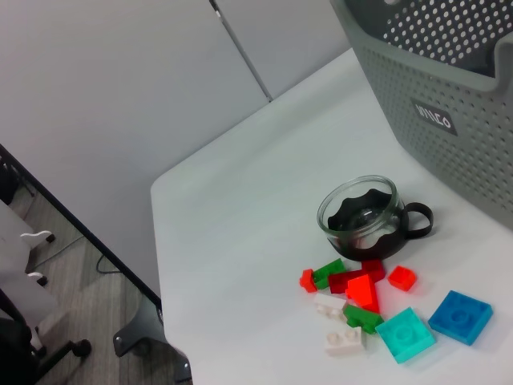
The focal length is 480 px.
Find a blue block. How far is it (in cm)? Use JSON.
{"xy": [462, 316], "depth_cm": 34.6}
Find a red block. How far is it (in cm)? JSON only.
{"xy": [401, 278], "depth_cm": 39.5}
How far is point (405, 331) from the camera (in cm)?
36.1
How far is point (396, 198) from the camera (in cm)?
41.6
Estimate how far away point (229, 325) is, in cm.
47.7
